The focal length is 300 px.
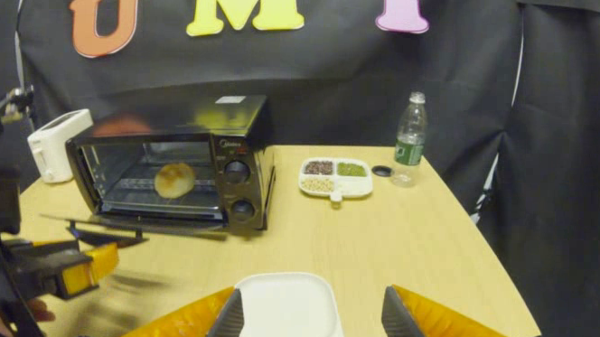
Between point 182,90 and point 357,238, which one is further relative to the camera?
point 182,90

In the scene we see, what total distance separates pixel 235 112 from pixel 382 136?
1.833 feet

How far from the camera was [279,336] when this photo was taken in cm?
29.2

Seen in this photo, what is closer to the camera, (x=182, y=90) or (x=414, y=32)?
(x=414, y=32)

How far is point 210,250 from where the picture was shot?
0.431 meters

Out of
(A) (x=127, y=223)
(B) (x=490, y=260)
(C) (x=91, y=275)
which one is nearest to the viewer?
(C) (x=91, y=275)

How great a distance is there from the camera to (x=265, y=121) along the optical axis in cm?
53.2

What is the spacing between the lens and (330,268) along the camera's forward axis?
1.308 feet

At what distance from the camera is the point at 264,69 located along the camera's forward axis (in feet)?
2.679

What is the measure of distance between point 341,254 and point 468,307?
21.6 cm

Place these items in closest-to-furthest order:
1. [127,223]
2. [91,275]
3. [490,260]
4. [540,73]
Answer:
1. [91,275]
2. [490,260]
3. [127,223]
4. [540,73]

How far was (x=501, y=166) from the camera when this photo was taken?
843 millimetres

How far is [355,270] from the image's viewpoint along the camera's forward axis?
392 millimetres

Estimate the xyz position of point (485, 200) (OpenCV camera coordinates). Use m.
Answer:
(0.707, 0.130, 0.936)

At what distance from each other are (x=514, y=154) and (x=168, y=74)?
1.167 metres

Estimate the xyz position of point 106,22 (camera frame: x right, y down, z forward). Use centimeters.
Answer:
(-63.2, -54.6, 66.0)

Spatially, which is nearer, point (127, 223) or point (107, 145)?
point (107, 145)

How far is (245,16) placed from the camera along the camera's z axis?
74.9 cm

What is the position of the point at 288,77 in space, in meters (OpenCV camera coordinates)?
(-0.035, -0.308, 0.825)

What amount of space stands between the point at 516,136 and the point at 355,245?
0.760 metres

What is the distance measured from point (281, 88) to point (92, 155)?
575mm

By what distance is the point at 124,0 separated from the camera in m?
0.645

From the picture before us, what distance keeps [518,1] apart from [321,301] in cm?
119.2
